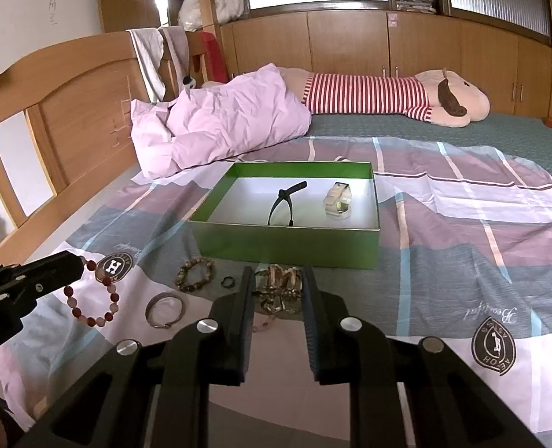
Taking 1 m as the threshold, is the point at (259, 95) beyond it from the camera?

No.

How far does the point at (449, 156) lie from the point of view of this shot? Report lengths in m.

Approx. 0.613 m.

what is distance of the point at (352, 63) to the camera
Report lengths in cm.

Approx. 109.3 cm.

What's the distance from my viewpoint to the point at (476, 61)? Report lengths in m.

Approx. 0.880 m.

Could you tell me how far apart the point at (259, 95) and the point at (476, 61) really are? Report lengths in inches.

Approx. 44.2 in.

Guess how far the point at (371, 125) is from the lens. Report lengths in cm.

Approx. 88.2 cm.

